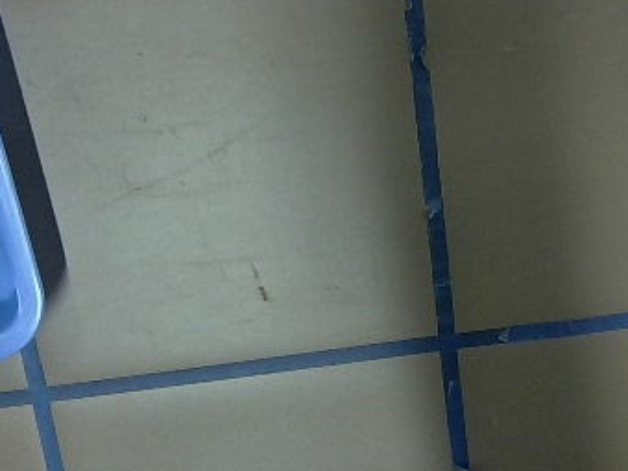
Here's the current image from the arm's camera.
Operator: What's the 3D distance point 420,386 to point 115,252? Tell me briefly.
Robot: Looks like 19.3cm.
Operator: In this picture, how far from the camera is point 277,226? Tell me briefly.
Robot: 48.0cm or so.
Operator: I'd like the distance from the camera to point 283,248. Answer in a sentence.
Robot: Point 283,248 sits about 48.4cm away.
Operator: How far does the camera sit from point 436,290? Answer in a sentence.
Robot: It's 49.1cm away.
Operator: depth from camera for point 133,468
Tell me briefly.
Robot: Around 52.4cm.
